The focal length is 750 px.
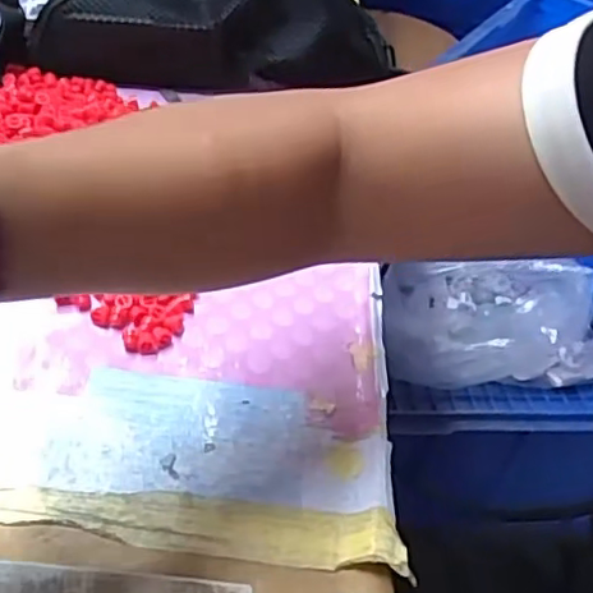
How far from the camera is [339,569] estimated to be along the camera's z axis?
1.095 feet

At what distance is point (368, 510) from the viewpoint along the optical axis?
346 millimetres

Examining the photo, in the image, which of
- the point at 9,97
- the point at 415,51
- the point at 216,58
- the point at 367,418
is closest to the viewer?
the point at 367,418

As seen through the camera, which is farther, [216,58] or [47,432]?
[216,58]

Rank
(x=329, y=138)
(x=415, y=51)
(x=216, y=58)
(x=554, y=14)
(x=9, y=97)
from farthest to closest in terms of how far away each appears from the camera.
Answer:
(x=415, y=51)
(x=554, y=14)
(x=216, y=58)
(x=9, y=97)
(x=329, y=138)

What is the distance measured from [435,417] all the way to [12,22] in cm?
60.1

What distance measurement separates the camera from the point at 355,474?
0.362 m

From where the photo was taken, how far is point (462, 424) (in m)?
0.880

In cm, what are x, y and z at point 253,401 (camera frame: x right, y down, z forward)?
(-2.2, 5.2, 38.0)

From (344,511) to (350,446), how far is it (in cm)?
3.4

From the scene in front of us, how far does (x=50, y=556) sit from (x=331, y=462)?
13.2 cm

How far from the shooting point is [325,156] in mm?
276

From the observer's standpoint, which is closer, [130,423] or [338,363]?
[130,423]

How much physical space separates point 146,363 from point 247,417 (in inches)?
2.38

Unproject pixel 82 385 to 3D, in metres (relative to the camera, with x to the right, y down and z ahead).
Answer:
(-0.107, 0.044, 0.373)

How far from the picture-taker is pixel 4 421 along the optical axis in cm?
35.5

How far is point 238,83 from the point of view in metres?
0.566

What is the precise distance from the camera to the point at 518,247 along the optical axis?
286 millimetres

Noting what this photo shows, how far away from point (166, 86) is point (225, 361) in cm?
26.5

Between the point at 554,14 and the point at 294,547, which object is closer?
the point at 294,547

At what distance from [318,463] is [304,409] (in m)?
0.028

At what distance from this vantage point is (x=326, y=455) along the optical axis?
14.49 inches

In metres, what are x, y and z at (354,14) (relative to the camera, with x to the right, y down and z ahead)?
(0.044, -0.213, 0.555)
